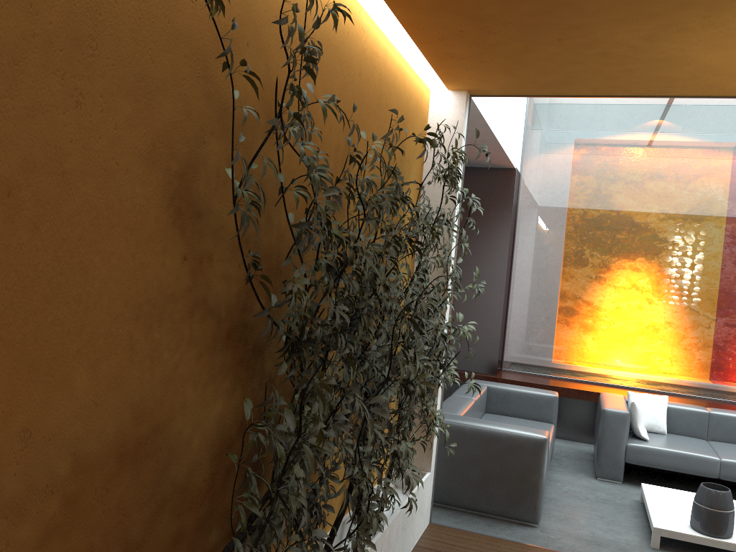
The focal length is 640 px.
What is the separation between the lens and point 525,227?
7.73 meters

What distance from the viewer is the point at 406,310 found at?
228 centimetres

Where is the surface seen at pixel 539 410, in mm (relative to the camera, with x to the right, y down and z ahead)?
(1679, 1313, 6244)

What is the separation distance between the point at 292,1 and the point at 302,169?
0.63 meters

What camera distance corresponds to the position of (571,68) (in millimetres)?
3644

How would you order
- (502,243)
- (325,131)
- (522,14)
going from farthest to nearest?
1. (502,243)
2. (522,14)
3. (325,131)

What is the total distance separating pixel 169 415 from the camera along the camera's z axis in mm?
1879

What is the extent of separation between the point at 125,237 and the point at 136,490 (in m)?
0.71

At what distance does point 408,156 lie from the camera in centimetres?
400

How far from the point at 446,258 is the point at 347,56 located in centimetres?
178

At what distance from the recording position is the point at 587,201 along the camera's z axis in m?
7.50

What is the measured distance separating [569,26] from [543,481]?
10.1ft

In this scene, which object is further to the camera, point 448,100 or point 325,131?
point 448,100

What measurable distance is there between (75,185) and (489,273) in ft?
20.6

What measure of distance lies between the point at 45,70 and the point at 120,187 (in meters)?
0.33

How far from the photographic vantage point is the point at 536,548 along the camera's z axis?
4201 millimetres

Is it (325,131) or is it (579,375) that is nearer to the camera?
(325,131)

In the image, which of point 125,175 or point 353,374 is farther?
point 353,374

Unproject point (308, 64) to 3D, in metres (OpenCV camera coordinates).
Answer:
(-0.18, -0.65, 1.95)

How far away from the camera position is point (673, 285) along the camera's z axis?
7.20 m

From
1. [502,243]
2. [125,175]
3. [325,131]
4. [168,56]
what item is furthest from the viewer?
[502,243]

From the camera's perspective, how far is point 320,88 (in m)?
2.66

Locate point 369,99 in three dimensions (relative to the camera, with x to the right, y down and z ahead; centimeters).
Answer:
(1, -89, 323)
